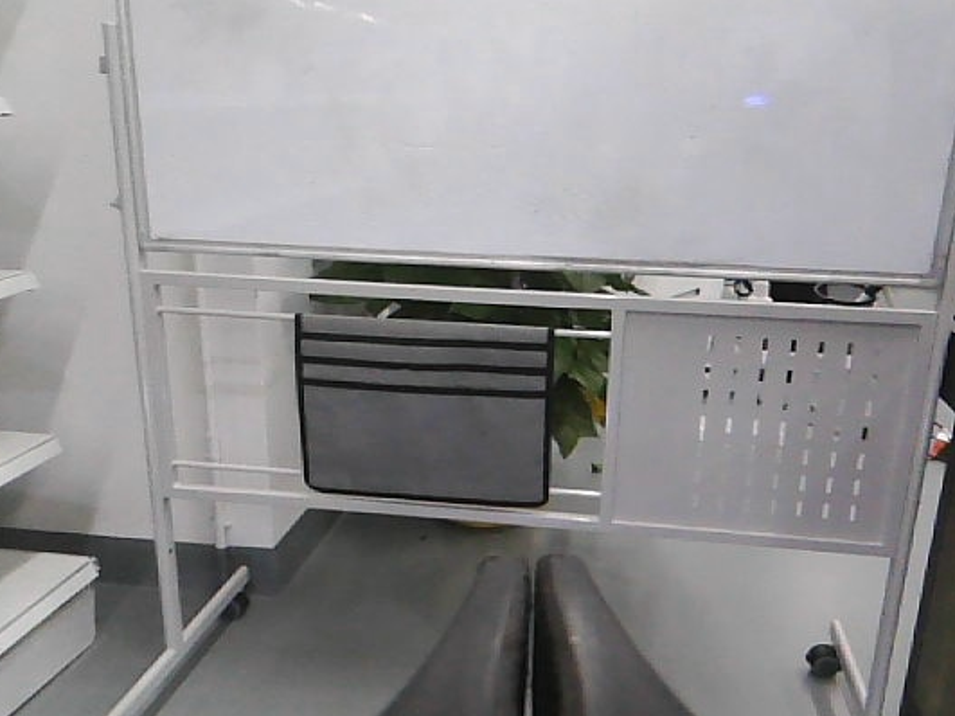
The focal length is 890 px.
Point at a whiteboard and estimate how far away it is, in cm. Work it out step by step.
Position in the image: (768, 132)
Opposite edges: (137, 135), (954, 135)
Size in pixels = 954 − 137 = 817 px
True size ≈ 112.5 cm
Distance from the camera = focal length × true size / size in pixels = 890 × 112.5 / 817 = 122.6 cm
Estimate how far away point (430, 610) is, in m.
1.887
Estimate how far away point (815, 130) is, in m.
1.180
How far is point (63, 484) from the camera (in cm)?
189.0
